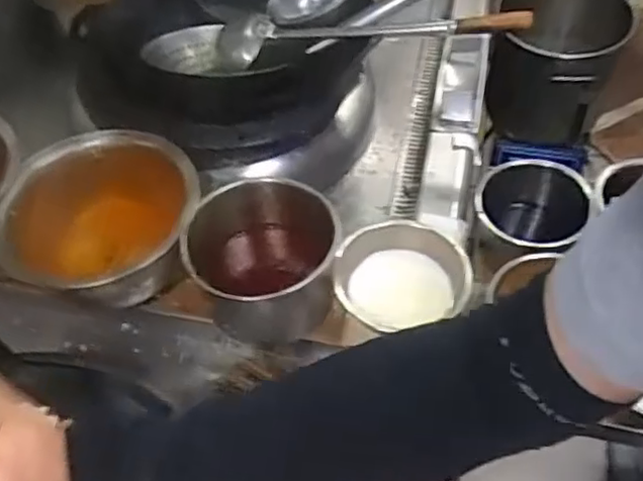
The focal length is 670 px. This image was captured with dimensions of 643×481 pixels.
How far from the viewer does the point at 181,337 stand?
3.149ft

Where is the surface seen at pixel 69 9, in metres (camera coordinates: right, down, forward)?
(-0.484, -0.443, 1.282)

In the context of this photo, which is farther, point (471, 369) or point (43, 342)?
point (43, 342)

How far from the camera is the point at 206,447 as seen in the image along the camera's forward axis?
402mm

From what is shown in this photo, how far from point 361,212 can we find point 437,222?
5.90 inches

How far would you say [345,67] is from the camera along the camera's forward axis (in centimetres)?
101.7

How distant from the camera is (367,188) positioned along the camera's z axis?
1121 mm

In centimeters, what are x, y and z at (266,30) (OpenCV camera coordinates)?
(-8.6, -32.8, 104.4)

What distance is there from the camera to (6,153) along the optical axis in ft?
3.260

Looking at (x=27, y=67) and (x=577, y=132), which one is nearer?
(x=27, y=67)

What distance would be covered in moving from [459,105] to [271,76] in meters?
0.330

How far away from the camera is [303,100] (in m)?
1.015

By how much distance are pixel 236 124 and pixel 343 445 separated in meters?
0.672

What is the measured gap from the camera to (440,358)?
42.7 centimetres

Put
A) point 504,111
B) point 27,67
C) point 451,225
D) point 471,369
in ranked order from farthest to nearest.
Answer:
point 504,111 → point 27,67 → point 451,225 → point 471,369

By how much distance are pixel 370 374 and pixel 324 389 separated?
0.105 feet

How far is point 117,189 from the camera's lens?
3.068ft

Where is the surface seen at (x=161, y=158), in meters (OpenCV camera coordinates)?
(-0.222, -0.114, 0.925)

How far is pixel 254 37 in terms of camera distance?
1.050m

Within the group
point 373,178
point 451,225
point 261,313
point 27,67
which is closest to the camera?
point 261,313

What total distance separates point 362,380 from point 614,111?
191.4 centimetres

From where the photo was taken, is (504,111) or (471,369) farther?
(504,111)

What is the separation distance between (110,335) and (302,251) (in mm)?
325
